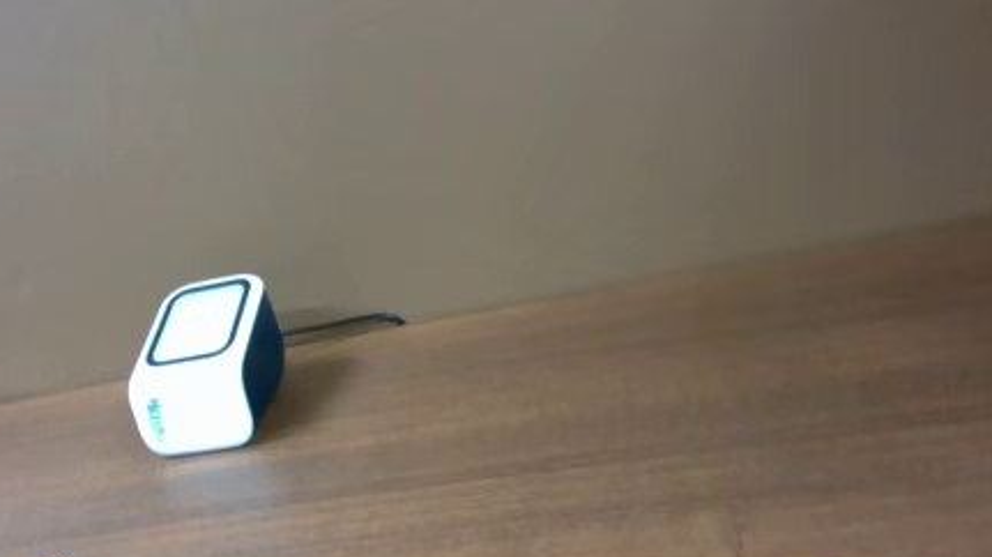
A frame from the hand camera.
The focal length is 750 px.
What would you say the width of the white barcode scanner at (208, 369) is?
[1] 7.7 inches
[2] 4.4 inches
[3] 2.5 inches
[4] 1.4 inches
[2] 4.4 inches
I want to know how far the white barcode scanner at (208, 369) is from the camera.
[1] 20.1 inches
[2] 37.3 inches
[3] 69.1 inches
[1] 20.1 inches
